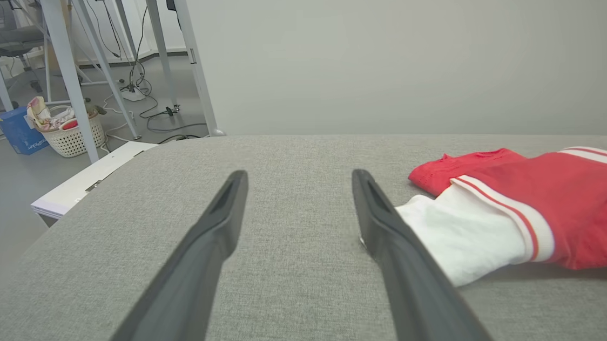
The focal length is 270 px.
[request] Check whether the distance from the camera to the spot at pixel (571, 323) exceeds 42 centimetres.
[reply] no
[request] Let me know the depth of the spot at pixel (282, 224). In cm, please. Digits only.
[reply] 25.4
[request] Kindly provide the distance between the blue box near (19, 131) and the spot at pixel (283, 90). In cm, please. Digits only.
[reply] 134.9
[request] what's the real distance the spot at pixel (318, 36) to the spot at pixel (497, 50)
In cm, please. Digits only.
[reply] 34.7
[request] What's the depth to the blue box near (19, 131), in cm? Digits only.
[reply] 108.5
[request] Say which is more distant from the camera: the spot at pixel (566, 312) or the spot at pixel (318, 36).
[reply] spot at pixel (318, 36)
